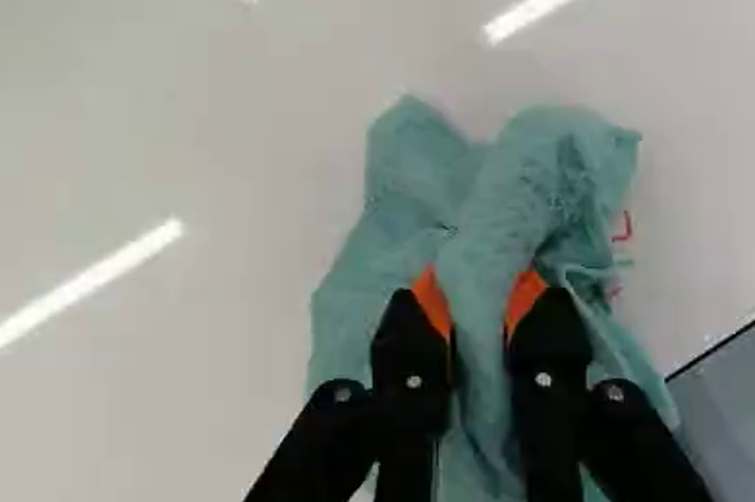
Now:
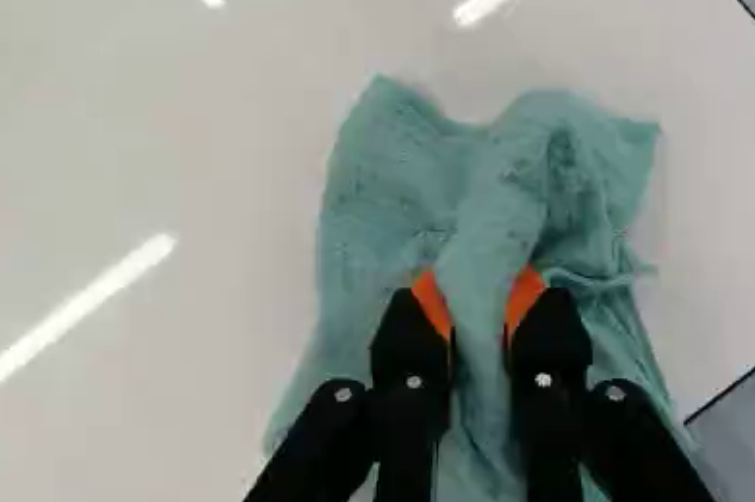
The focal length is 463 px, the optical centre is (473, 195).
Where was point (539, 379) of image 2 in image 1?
moved
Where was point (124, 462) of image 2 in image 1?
[238, 316]
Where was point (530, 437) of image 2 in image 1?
on the gripper
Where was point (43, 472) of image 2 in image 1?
[157, 321]
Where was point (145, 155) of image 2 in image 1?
[284, 47]
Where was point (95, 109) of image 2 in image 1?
[241, 5]
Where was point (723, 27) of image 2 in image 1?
out of view
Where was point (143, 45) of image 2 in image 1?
out of view
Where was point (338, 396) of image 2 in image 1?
on the gripper
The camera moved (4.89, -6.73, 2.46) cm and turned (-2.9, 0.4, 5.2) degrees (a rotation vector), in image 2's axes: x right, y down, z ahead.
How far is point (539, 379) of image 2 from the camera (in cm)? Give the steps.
Match in image 1: it moved, so can't triangulate
Estimated depth ~ 12.6 cm
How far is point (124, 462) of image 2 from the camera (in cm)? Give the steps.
Match in image 1: (238, 316)
Lens distortion: small
With the camera's turn undone = (238, 316) rotated by (2.9, -0.4, -5.2) degrees = (248, 312)
Disparity in y = 312 - 462 = -150 px
Pixels from centre = 312 - 195 = 117 px
Depth = (focal length * move down - pixels from centre * move ahead) / disparity = (463 * (-6.73) - 117 * 2.46) / (-150) = (-3115.99 - 287.82) / (-150) = -3403.81 / (-150) = 22.7 cm
